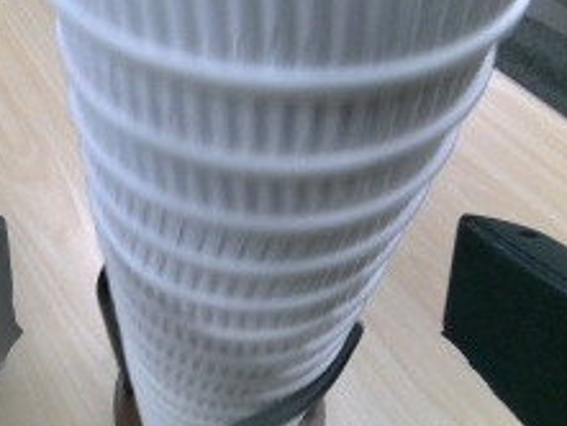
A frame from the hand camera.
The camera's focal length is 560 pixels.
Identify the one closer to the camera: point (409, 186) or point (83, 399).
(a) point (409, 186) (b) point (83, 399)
(a)
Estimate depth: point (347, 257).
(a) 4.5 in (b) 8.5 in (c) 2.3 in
(a)
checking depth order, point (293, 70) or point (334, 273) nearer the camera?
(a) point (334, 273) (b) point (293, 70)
(b)
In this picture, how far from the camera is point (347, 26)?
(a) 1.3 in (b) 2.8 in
(b)
